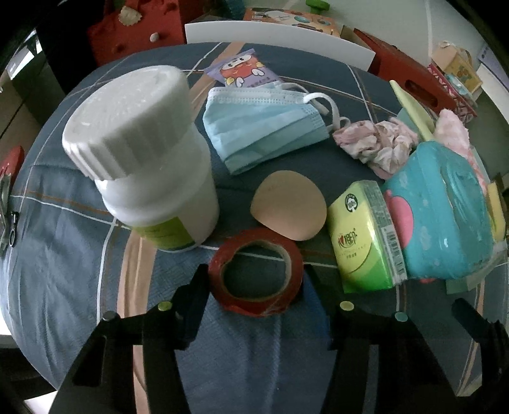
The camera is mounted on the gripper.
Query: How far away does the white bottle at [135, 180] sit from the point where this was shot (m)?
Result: 0.058 m
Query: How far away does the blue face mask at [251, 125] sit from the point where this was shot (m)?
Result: 0.132 m
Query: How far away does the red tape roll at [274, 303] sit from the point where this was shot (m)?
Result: 0.100 m
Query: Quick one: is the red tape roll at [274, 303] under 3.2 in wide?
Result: yes
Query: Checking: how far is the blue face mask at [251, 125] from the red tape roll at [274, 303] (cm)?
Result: 12.0 cm
